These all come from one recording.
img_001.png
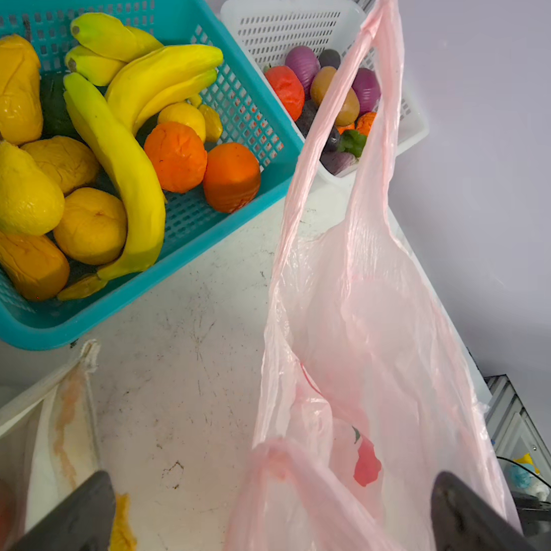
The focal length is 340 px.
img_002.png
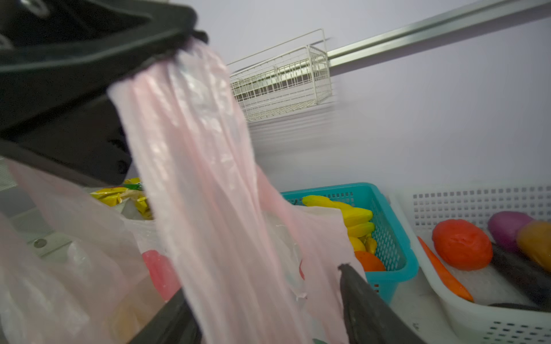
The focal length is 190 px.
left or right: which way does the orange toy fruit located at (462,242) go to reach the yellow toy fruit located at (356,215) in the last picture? left
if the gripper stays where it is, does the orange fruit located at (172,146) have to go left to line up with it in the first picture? no
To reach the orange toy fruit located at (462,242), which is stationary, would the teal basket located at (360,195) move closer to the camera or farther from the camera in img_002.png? closer
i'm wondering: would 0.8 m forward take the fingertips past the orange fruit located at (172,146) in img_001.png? yes
